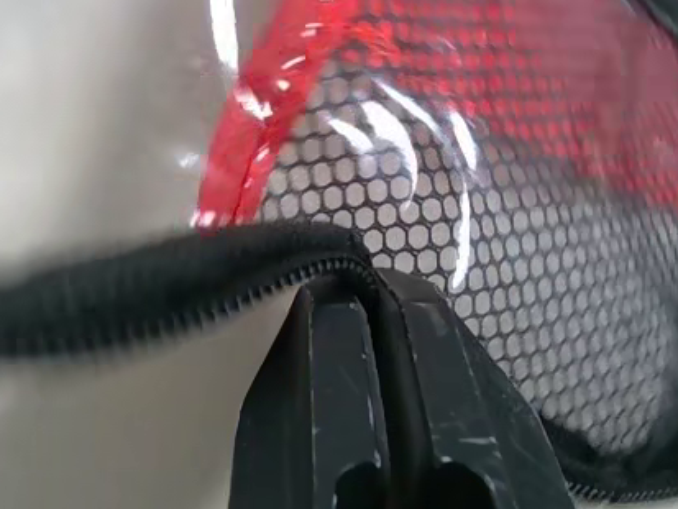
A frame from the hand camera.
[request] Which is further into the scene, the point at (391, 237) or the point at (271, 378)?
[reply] the point at (391, 237)
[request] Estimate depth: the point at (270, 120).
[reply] approximately 0.104 metres
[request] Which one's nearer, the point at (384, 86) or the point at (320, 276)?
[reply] the point at (320, 276)
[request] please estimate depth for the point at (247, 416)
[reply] approximately 0.067 metres
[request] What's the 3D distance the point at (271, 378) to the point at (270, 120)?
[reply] approximately 0.050 metres
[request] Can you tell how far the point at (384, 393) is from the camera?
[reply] approximately 0.070 metres
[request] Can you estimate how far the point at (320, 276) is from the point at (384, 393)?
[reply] approximately 0.017 metres
